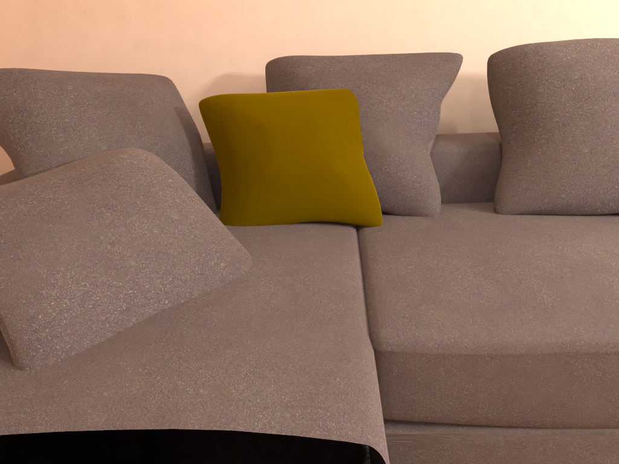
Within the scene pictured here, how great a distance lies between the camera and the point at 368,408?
3.11 feet

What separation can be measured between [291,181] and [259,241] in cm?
25

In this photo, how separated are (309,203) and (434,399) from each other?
79 cm

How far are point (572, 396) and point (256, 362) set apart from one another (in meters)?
0.70

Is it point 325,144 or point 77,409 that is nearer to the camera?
point 77,409

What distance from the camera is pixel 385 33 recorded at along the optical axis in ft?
7.54

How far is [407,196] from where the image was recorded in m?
1.87

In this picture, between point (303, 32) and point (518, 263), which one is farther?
point (303, 32)

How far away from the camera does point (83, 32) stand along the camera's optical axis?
2.35 meters

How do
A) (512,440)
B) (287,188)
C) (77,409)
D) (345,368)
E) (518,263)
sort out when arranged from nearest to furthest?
(77,409) → (345,368) → (512,440) → (518,263) → (287,188)

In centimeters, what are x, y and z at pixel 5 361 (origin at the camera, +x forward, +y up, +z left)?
(108, -26, 61)

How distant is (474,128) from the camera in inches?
95.3

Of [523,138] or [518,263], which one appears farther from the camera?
[523,138]

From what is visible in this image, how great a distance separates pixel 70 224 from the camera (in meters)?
1.19

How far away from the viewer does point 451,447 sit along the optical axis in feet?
4.12

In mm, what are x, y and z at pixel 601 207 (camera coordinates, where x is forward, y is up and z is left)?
(1766, 81, -961)

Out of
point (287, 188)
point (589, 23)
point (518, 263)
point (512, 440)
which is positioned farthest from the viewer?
point (589, 23)

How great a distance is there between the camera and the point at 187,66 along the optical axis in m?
2.38

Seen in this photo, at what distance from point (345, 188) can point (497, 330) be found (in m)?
0.77

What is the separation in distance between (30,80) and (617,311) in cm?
174

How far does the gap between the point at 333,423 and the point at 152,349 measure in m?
0.41

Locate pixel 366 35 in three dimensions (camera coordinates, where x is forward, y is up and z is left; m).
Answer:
(2.30, 0.84, -0.25)

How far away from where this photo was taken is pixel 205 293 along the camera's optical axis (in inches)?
51.6
